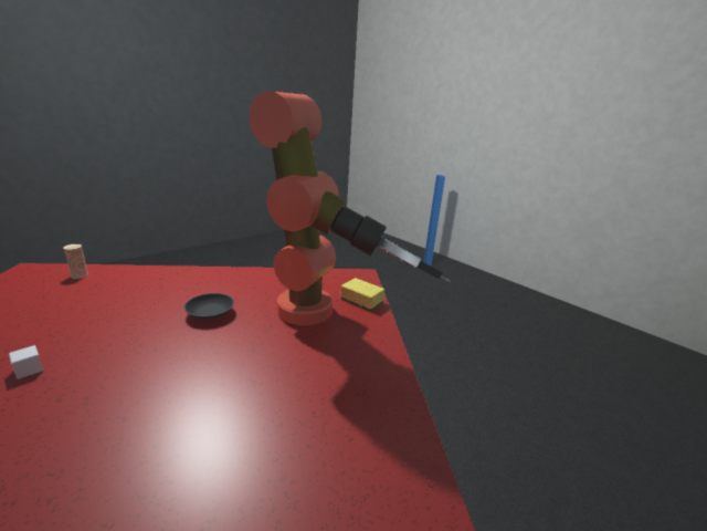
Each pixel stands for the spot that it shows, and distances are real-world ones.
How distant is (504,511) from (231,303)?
130.8 cm

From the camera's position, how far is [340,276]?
3.398ft

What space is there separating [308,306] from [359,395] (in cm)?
24.8

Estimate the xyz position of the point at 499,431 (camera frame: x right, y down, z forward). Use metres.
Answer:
(0.685, 0.778, 1.734)

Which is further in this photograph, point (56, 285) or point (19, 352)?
point (56, 285)

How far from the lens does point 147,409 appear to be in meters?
0.56

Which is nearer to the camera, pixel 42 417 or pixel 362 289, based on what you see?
pixel 42 417

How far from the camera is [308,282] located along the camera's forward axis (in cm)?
74.7

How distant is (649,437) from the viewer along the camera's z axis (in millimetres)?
1761

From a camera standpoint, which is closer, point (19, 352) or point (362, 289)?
point (19, 352)

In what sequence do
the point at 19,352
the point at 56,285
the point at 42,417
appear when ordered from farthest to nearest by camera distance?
the point at 56,285 → the point at 19,352 → the point at 42,417

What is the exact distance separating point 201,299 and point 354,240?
1.324ft

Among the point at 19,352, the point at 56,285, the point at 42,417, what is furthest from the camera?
the point at 56,285

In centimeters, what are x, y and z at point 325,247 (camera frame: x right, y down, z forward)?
(-6.0, -3.9, 79.2)

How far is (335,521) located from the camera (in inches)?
16.70

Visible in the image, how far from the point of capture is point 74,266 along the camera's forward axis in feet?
2.98

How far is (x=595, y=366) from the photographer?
2.25m

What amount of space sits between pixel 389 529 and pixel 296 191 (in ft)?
1.61

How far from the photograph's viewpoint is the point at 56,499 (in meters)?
0.43

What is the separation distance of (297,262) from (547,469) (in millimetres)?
1514

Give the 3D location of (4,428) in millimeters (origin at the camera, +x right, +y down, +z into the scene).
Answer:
(-480, 224, 510)

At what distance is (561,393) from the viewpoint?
6.588 feet

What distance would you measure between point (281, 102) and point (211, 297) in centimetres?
45.6
